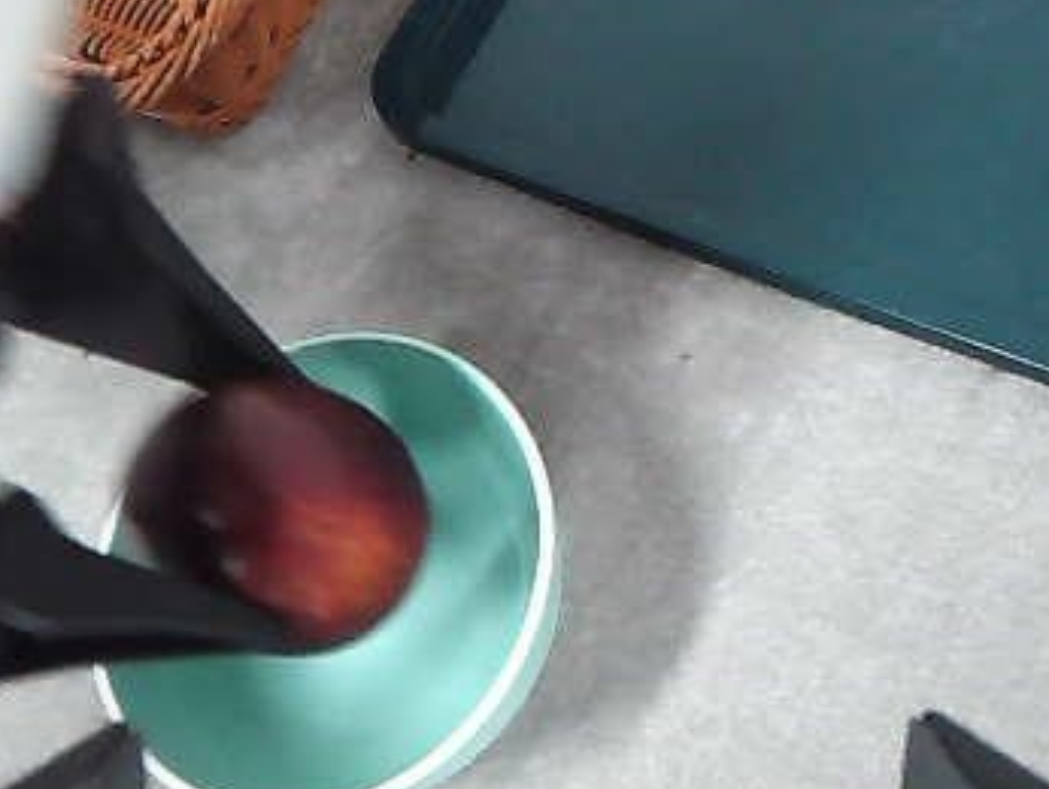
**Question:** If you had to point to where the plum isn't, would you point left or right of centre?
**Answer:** right

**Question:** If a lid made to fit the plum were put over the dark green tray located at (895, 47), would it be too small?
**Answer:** yes

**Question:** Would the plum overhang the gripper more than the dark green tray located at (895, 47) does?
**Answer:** no

